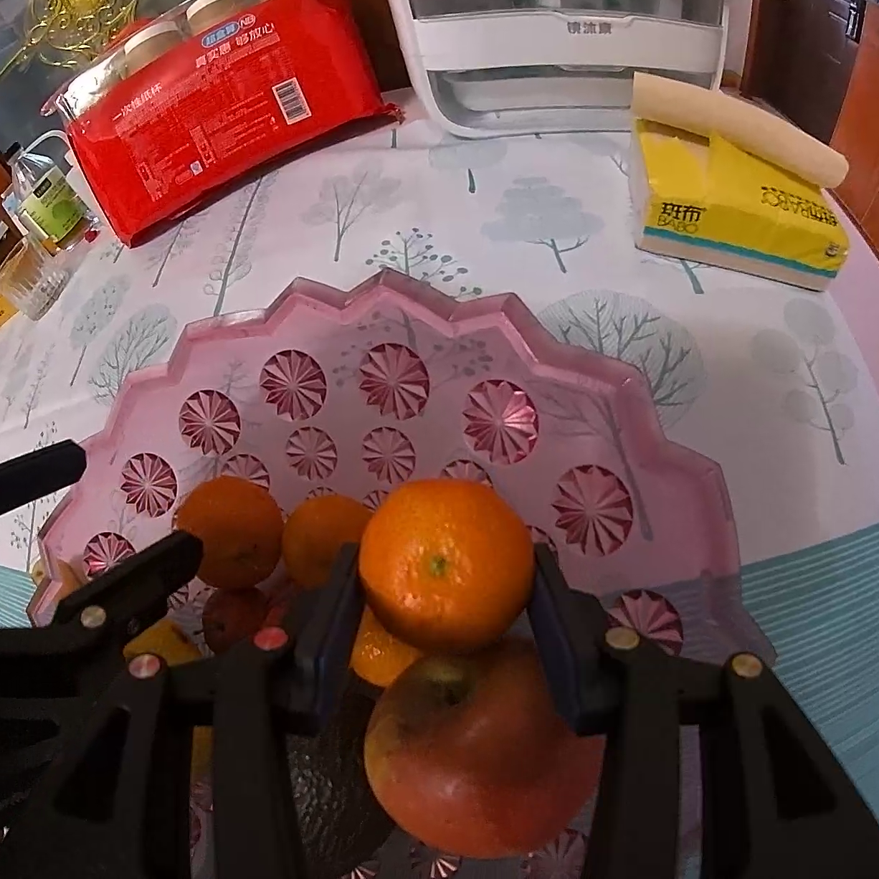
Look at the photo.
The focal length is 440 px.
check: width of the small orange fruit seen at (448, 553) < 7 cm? Yes.
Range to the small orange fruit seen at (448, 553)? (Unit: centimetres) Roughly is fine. 10 cm.
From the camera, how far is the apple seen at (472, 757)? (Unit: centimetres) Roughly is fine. 8 cm.
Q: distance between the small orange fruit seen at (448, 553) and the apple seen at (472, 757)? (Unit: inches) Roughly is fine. 2 in.
